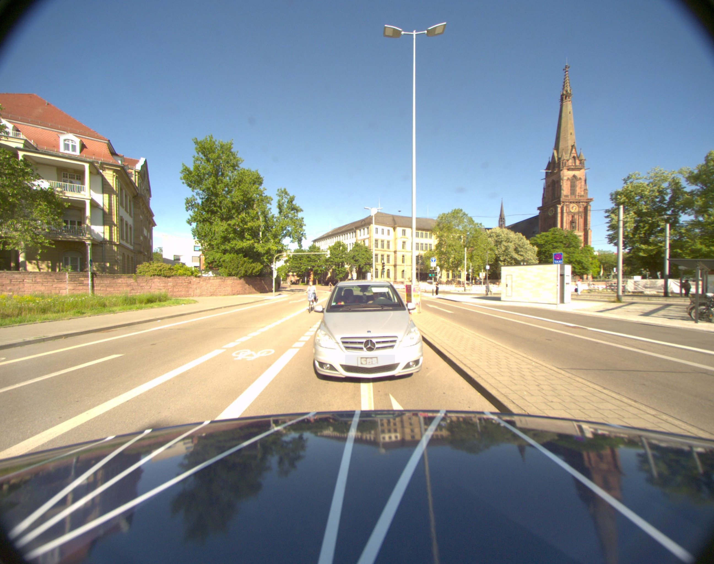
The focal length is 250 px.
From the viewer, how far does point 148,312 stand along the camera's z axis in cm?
1373

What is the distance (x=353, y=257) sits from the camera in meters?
68.8

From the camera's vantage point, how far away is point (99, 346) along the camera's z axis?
289 inches

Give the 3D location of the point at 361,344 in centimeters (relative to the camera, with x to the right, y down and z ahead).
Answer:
(5, 85, 361)

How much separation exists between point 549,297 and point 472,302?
195 inches

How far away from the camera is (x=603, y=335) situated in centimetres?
811

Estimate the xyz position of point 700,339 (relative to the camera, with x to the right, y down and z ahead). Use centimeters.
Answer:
(1000, 161, 734)

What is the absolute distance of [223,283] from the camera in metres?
29.0

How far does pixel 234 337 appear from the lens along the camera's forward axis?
817 cm

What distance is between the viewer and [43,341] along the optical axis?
7530 millimetres

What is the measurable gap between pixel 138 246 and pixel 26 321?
1490 inches

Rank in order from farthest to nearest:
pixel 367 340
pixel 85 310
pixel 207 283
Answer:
pixel 207 283 > pixel 85 310 > pixel 367 340

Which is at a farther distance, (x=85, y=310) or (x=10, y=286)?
(x=10, y=286)

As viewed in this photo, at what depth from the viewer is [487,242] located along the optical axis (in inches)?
2423

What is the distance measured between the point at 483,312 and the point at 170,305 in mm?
19518

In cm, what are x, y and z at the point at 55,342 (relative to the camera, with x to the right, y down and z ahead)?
(-933, 177, 772)

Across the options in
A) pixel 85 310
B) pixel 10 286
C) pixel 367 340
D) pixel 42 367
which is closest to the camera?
pixel 367 340

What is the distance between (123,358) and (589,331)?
558 inches

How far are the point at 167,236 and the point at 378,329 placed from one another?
91268mm

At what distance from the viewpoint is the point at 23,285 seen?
17.9m

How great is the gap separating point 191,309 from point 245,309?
3200 mm

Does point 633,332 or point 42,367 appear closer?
point 42,367

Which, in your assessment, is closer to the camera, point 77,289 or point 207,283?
point 77,289
